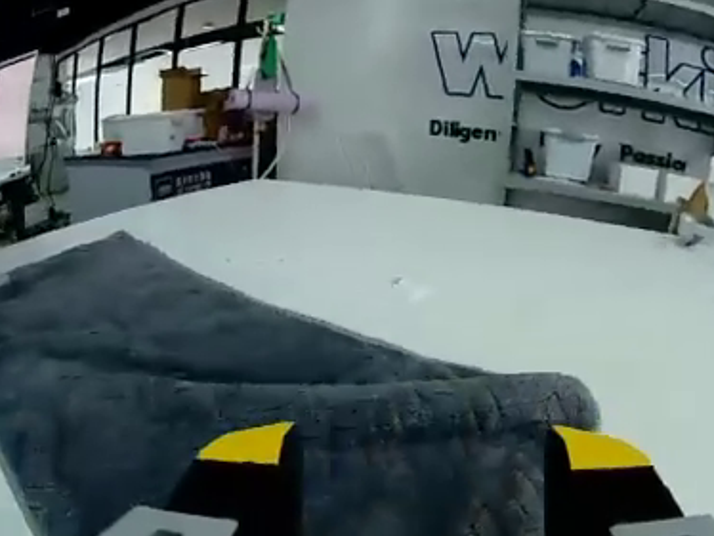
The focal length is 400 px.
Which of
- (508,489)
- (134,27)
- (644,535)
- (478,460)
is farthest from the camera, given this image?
(134,27)

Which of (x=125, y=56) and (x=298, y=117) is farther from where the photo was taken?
(x=125, y=56)

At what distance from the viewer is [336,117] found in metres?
2.612

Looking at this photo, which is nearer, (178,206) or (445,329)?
(445,329)

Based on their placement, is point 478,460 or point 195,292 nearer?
point 478,460

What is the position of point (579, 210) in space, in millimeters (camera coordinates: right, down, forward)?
(1354, -343, 2187)

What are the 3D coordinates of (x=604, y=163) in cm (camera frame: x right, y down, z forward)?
(154.6, -65.9, 213.9)

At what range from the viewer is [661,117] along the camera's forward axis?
6.139 ft

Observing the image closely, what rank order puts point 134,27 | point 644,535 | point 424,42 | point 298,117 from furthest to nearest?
point 134,27 > point 298,117 > point 424,42 > point 644,535

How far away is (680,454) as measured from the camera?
0.191 meters

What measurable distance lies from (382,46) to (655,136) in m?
1.903

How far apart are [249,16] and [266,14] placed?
0.224 m

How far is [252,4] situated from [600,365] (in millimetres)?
4154

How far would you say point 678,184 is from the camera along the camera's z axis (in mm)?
1549

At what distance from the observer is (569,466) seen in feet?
0.257

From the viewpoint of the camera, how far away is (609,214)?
209.9 cm

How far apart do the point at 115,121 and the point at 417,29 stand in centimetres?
207.6

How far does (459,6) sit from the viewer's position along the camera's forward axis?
2.206 m

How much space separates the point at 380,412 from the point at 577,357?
0.206m

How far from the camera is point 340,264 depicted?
553 millimetres

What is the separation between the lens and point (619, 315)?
40.0 cm

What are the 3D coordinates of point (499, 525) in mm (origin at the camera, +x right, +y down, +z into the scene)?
(64, 131, 162)

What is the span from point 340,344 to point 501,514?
201 millimetres
